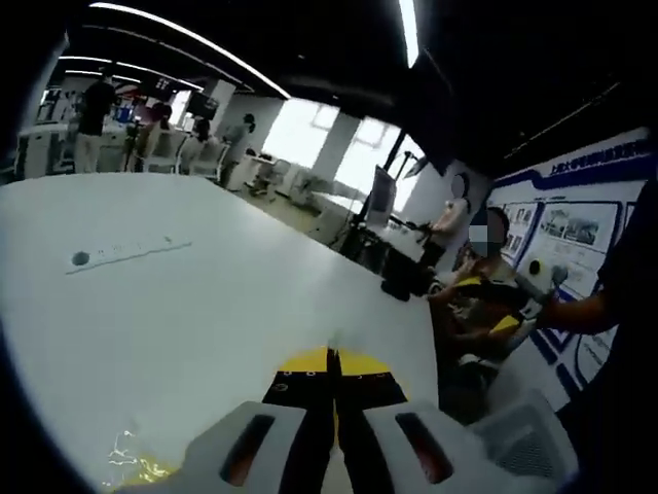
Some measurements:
Q: Check whether the distance from the camera to the point at (280, 282) exceeds 68 cm. (yes/no)
A: No.
Q: The point at (450, 219) from the point at (254, 226), distance (cm)? Round it.
A: 203 cm.
Q: For my depth test, please say which of the point at (254, 226) and the point at (450, 219) is the farther object.
A: The point at (450, 219).
Q: 200 cm: is the point at (189, 87) farther than that from the camera? (yes/no)
A: Yes.
Q: Looking at this photo, what's the depth of the point at (445, 156) (cm)? Round it.
A: 93 cm.
